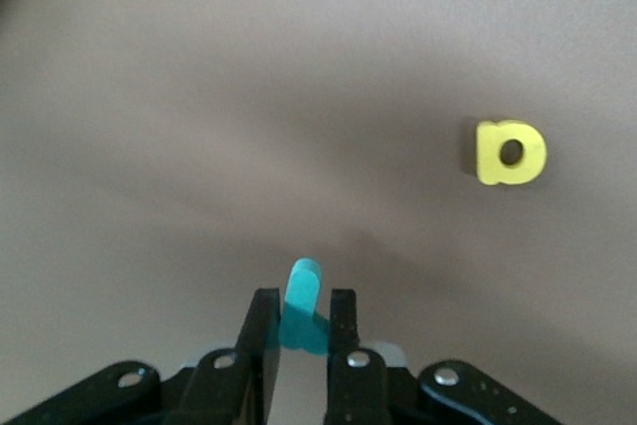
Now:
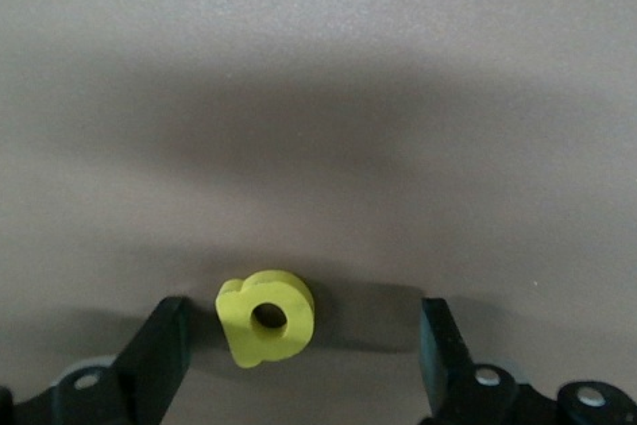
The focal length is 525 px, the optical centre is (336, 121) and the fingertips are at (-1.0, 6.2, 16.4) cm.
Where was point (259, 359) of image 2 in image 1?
[497, 180]
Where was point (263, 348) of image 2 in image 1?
[502, 173]
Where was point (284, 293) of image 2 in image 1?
[527, 134]
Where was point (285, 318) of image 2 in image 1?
[524, 155]
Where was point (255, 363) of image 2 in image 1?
[494, 183]
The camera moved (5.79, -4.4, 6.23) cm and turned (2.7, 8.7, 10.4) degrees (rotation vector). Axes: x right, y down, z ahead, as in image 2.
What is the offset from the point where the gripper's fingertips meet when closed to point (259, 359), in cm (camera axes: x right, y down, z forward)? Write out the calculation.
Same point in image 1: (497, 180)
Lens distortion: small
Corrected for the turn = (497, 180) rotated by (-2.7, -8.7, -10.4) degrees = (424, 180)
Parallax in y = 180 - 359 = -179 px
Pixels from centre = 180 - 121 = 59 px
Depth = (focal length × move down - pixels from centre × move ahead) / parallax = (525 × (-4.4) - 59 × 6.23) / (-179) = (-2310 - 367.57) / (-179) = -2677.57 / (-179) = 15.0 cm
Right of the camera = (x - centre x) × depth / focal length = (259 - 336) × 15.0 / 525 = -2.2 cm
Down from the camera = (y - centre y) × depth / focal length = (359 - 121) × 15.0 / 525 = 6.8 cm
From the fingertips = (right, down, depth) - fingertips = (-2.2, 6.8, 15.0) - (-1.0, 6.2, 16.4) = (-1.2, 0.6, -1.4) cm
Between the fingers? yes
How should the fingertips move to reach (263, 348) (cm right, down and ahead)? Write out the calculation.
Same point in image 1: (502, 173)
Lens distortion: small
Corrected for the turn = (502, 173) rotated by (-2.7, -8.7, -10.4) degrees = (427, 173)
Parallax in y = 173 - 348 = -175 px
Pixels from centre = 173 - 121 = 52 px
Depth = (focal length × move down - pixels from centre × move ahead) / parallax = (525 × (-4.4) - 52 × 6.23) / (-175) = (-2310 - 323.96) / (-175) = -2633.96 / (-175) = 15.1 cm
Right of the camera = (x - centre x) × depth / focal length = (263 - 336) × 15.1 / 525 = -2.1 cm
Down from the camera = (y - centre y) × depth / focal length = (348 - 121) × 15.1 / 525 = 6.5 cm
From the fingertips = (right, down, depth) - fingertips = (-2.1, 6.5, 15.1) - (-1.0, 6.2, 16.4) = (-1.1, 0.3, -1.3) cm
Between the fingers? yes
